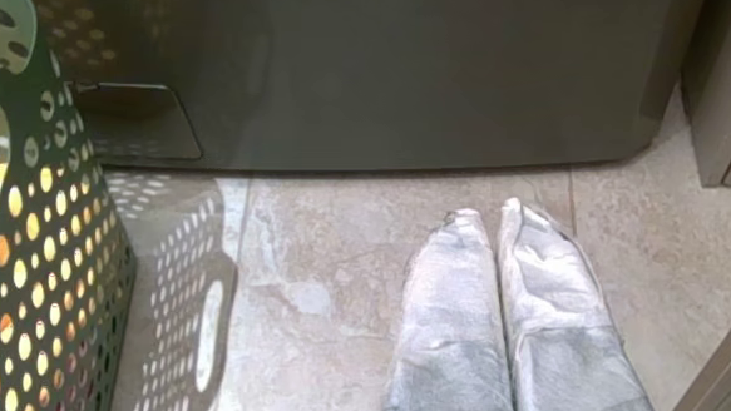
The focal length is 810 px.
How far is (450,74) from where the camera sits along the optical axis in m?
0.711

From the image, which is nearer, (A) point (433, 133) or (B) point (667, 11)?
(B) point (667, 11)

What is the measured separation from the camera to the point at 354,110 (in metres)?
0.757

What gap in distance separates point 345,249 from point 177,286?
166mm

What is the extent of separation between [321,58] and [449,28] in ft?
0.366

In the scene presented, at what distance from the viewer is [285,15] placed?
26.20 inches

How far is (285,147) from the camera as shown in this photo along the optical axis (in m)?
0.810

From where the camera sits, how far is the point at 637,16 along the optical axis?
2.124 ft

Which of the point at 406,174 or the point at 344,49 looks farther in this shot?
the point at 406,174

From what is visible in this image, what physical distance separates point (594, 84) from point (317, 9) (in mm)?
248

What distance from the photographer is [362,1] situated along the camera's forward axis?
64.6 cm

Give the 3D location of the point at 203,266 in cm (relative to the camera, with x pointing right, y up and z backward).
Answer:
(-15.5, -6.0, -81.6)

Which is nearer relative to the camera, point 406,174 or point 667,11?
point 667,11

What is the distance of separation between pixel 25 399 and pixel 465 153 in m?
0.444

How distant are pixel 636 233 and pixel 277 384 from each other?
0.373 m

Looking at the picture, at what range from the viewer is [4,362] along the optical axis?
1.752ft

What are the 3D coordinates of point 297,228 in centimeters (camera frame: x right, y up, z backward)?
(-6.4, -2.4, -82.8)

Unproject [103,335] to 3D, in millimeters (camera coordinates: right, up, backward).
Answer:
(-220, -111, -711)

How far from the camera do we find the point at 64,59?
2.400 feet

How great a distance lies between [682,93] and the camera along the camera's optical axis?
0.865 metres

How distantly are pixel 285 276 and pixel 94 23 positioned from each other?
0.279 meters
